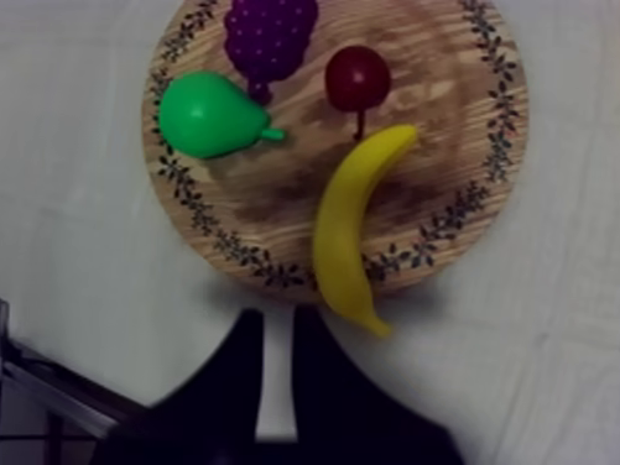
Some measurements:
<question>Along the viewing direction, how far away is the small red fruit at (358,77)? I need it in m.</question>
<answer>0.314 m</answer>
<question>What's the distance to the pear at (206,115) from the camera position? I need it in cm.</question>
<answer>32.0 cm</answer>
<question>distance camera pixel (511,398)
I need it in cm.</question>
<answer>33.1 cm</answer>
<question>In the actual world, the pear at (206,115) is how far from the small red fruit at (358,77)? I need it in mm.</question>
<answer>107 mm</answer>
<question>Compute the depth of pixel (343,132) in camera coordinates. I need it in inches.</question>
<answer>13.9 in</answer>
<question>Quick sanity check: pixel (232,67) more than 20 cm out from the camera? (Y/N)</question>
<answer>Y</answer>
